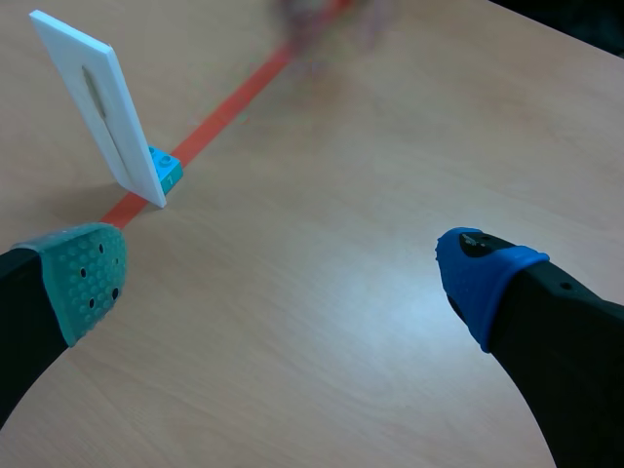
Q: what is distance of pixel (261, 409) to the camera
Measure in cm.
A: 25.8 cm
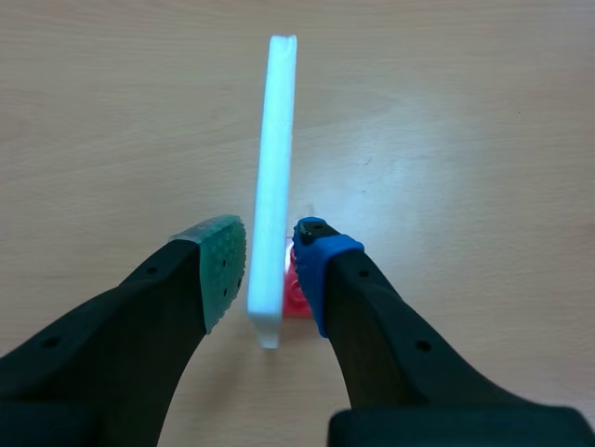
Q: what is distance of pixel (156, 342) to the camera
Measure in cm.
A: 8.2 cm
